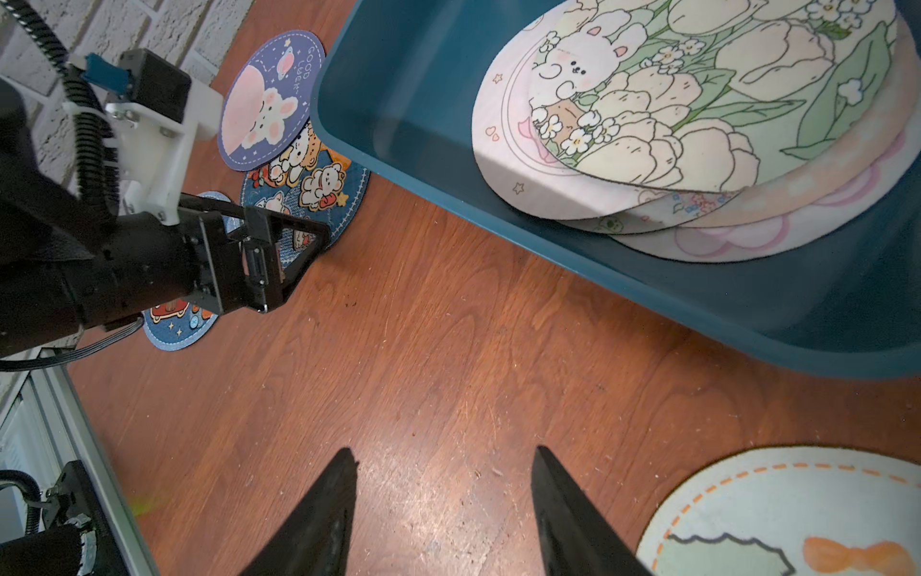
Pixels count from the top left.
Does the blue-and-orange bunny coaster at pixel column 312, row 185 lie left or right of the jaws? Answer in a sentence. Answer: The lateral correction needed for the blue-and-orange bunny coaster at pixel column 312, row 185 is to the left.
How far do the fingertips need to slide left or right to match up with the purple bunny coaster at pixel column 266, row 106? Give it in cm. Round it. Answer in a sentence. Answer: The sideways correction needed to align the end effector with the purple bunny coaster at pixel column 266, row 106 is 22 centimeters to the left.
quick one: wrist camera frame, up or down for the fingers to point at the blue-and-orange bunny coaster at pixel column 312, row 185
Answer in a sentence. Answer: In the wrist camera frame, the gripper points at the blue-and-orange bunny coaster at pixel column 312, row 185 by going up.
Would the hand remain short of the purple bunny coaster at pixel column 266, row 106 following a 20 centimeters forward move along its axis? Answer yes or no. Answer: Yes.
How far forward must the end effector still travel before its fingertips come level with the blue-and-orange bunny coaster at pixel column 312, row 185? Give it in cm. Round it. Answer in a sentence. Answer: Projected onto the approach axis, the distance from the fingertips to the blue-and-orange bunny coaster at pixel column 312, row 185 comes to 27 centimeters.
